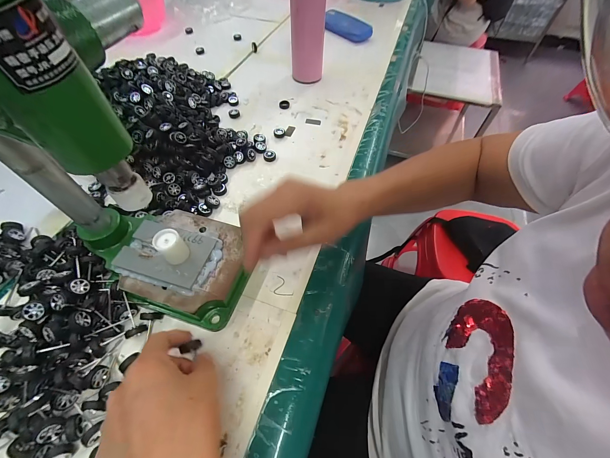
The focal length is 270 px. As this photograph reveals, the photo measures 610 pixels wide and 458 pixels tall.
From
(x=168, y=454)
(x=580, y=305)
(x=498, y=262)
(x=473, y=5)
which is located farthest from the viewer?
(x=473, y=5)

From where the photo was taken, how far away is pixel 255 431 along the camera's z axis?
0.23m

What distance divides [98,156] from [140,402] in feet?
0.51

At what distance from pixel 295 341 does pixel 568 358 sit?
0.693ft

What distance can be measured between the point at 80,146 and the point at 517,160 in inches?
14.36

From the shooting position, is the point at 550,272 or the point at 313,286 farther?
the point at 313,286

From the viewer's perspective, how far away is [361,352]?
0.54 meters

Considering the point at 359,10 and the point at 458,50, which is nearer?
the point at 359,10

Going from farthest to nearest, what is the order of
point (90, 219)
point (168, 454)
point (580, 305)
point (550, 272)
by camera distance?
point (90, 219), point (550, 272), point (580, 305), point (168, 454)

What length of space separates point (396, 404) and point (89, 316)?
0.36 meters

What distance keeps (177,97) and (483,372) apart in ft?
1.82

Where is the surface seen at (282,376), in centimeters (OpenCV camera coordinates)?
(-2.2, 14.4, 26.0)

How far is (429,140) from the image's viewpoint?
1783 mm

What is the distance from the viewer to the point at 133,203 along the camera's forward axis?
20.2 centimetres

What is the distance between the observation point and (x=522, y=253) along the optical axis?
23.3cm

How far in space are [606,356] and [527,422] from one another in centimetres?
6.3

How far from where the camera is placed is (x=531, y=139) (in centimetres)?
26.3

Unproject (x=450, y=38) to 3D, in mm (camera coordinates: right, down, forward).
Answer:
(806, -1050, 1466)

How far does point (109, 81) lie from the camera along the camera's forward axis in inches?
18.08

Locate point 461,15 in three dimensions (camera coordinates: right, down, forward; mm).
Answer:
(798, -1089, 1356)

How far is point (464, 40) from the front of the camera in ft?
4.92

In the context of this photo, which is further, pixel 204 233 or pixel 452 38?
pixel 452 38

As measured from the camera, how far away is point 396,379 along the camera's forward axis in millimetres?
351
